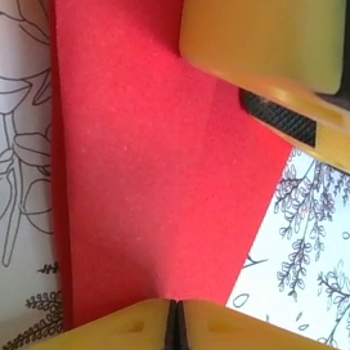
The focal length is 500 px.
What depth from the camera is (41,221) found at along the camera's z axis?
0.087m

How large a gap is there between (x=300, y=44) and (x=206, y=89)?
0.049m

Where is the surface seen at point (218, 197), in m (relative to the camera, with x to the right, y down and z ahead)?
(0.010, 0.005, 0.120)

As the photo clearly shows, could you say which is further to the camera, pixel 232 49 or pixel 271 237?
pixel 271 237

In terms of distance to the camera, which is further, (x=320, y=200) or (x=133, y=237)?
(x=320, y=200)

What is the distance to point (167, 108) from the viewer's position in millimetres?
101

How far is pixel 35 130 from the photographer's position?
3.36 inches

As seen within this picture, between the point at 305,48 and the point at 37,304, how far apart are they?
60mm

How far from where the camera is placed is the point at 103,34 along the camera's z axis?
3.55 inches

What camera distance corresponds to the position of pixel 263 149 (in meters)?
0.131

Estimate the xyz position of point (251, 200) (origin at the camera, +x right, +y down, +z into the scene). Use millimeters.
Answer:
(20, 6, 130)

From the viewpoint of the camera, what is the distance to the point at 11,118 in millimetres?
82

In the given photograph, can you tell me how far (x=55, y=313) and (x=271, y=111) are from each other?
0.214 feet

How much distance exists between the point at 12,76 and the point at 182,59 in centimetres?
3.6

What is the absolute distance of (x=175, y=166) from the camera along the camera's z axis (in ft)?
0.342

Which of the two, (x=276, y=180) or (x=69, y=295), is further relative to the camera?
(x=276, y=180)

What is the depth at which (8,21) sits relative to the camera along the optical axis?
0.265ft

